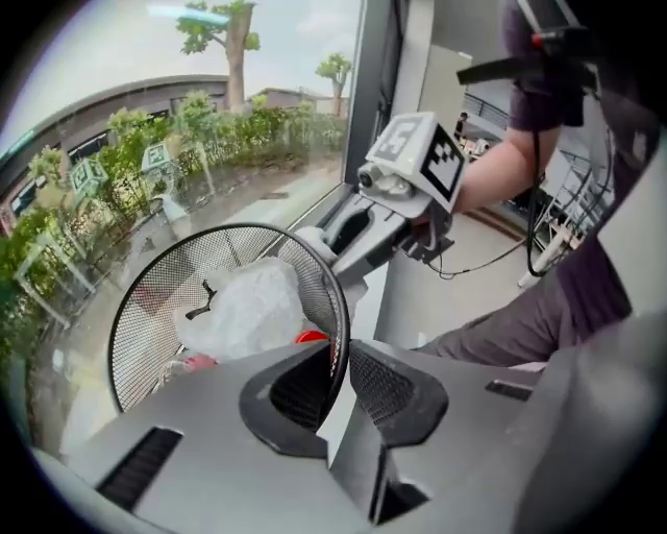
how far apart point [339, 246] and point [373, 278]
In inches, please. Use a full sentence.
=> The distance separating point [339, 246] and point [373, 278] is roughly 11.4 inches.
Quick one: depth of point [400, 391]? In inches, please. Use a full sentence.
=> Seen from the camera, point [400, 391] lies at a depth of 2.3 inches.
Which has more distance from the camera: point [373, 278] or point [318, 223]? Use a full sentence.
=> Ranking point [318, 223] and point [373, 278] by depth, the farther comes out as point [318, 223].
